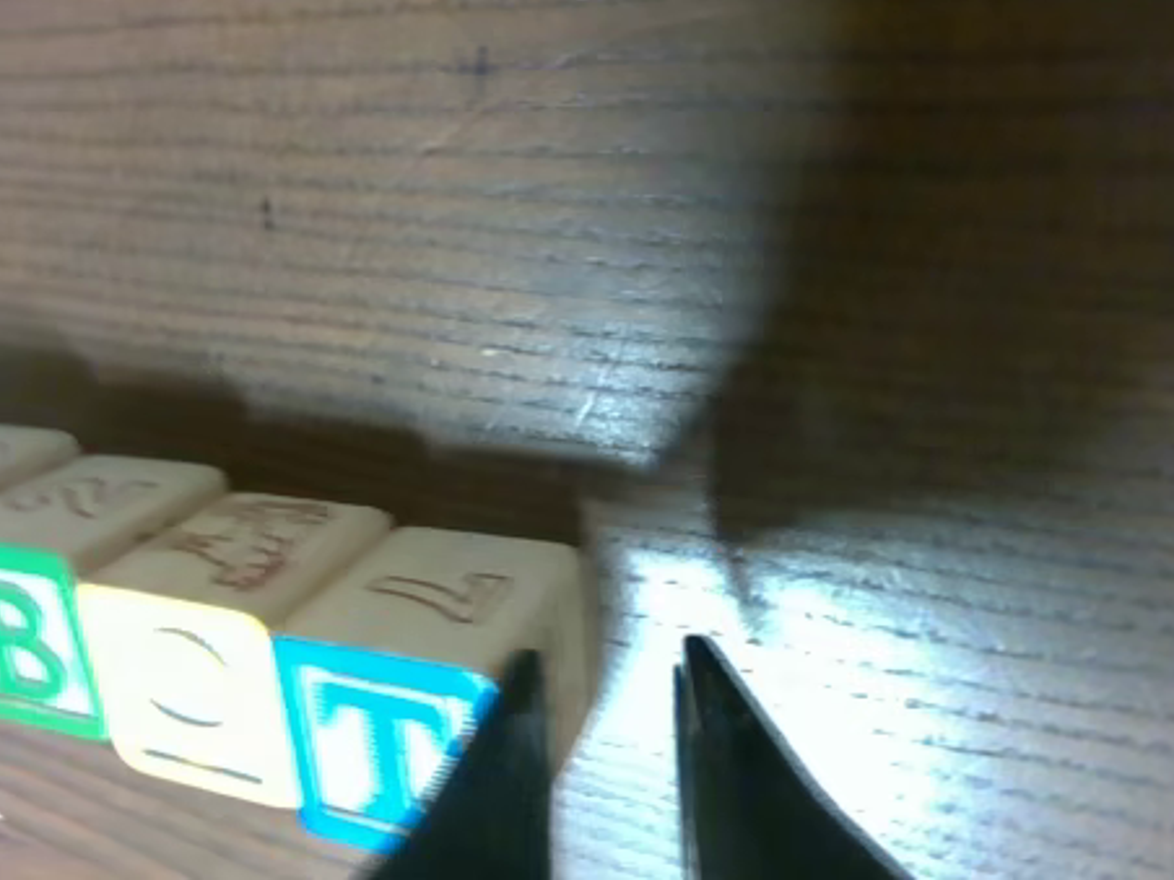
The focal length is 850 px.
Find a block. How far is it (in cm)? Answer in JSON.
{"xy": [185, 603], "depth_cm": 10.1}
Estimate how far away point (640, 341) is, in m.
0.105
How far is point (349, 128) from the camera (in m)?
0.109
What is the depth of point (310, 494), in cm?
13.0
